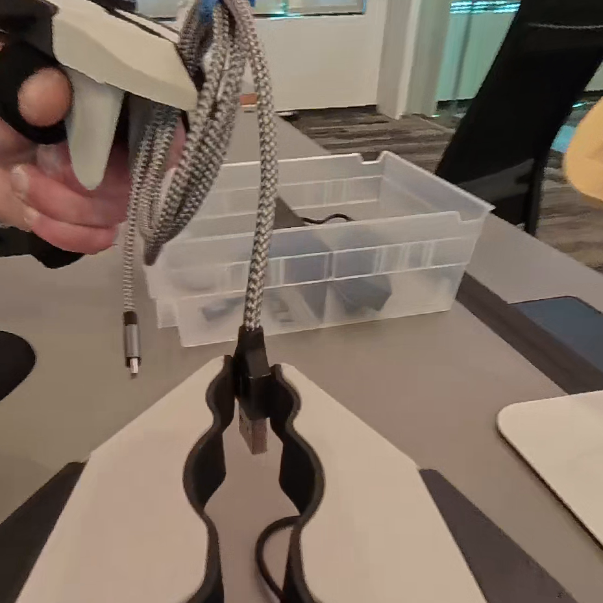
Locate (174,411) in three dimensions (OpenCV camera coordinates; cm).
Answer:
(-2.7, 2.4, 10.5)

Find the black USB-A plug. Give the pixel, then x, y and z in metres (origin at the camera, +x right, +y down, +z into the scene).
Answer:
(252, 381), at (-0.013, 0.021, 0.127)

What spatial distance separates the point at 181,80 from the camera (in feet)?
0.618

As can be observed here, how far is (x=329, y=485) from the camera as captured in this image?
0.283 feet

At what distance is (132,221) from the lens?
0.744 feet

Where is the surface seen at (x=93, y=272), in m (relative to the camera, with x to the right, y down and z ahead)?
(-0.245, -0.026, 0.608)

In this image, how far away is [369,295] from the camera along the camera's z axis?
50.2 cm

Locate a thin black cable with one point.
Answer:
[260,549]

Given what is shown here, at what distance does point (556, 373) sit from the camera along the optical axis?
44.9cm

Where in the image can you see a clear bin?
(311, 232)

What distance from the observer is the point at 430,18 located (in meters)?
5.189

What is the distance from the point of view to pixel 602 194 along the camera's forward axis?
333 mm

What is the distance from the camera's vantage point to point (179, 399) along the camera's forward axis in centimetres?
11.0
